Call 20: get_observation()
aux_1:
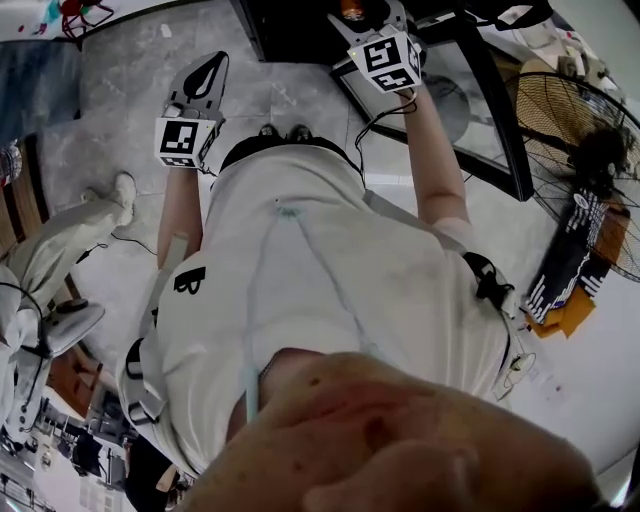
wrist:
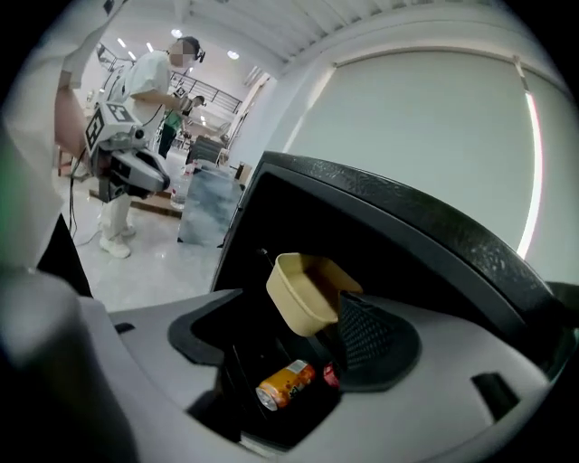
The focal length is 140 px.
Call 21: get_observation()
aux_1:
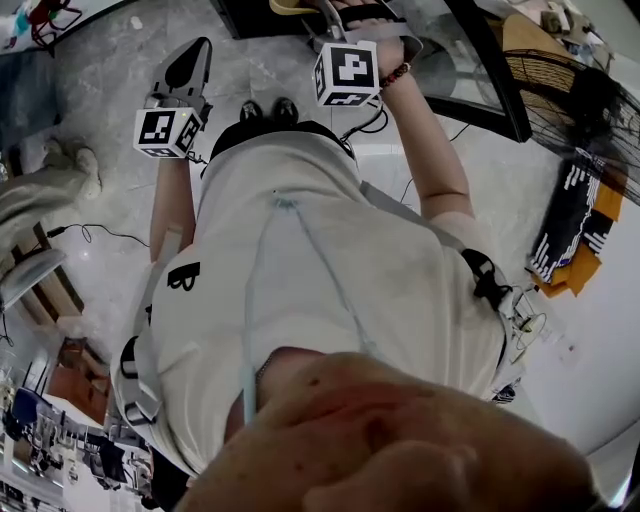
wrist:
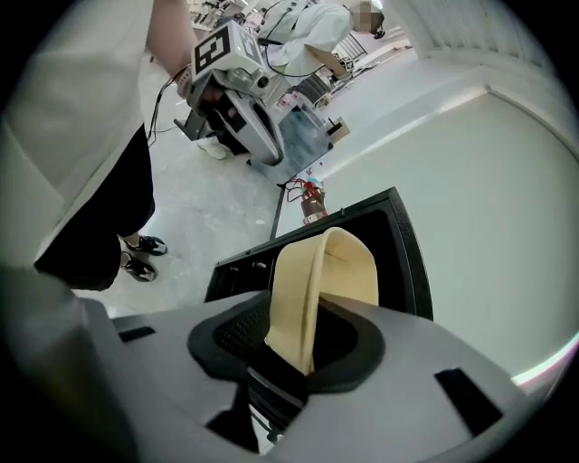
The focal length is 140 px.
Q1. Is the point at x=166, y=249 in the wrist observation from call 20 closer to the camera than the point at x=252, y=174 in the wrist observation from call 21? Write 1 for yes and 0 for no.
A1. 1

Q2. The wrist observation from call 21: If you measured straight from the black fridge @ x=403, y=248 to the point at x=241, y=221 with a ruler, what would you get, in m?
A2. 1.141 m

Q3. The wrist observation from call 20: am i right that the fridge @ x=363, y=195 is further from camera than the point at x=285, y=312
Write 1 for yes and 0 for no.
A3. 0

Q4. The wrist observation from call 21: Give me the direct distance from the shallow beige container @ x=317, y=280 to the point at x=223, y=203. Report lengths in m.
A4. 1.160 m

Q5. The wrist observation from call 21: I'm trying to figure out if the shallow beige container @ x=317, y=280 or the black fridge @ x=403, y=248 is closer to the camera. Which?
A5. the shallow beige container

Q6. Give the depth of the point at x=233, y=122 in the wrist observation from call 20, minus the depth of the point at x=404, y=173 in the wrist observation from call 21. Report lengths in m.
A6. 3.878 m

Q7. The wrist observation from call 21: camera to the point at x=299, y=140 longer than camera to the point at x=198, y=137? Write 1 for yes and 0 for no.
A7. 1

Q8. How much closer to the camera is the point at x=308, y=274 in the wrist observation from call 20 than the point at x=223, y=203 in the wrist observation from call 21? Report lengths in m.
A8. 0.831 m

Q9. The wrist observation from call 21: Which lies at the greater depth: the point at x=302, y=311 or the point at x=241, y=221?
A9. the point at x=241, y=221

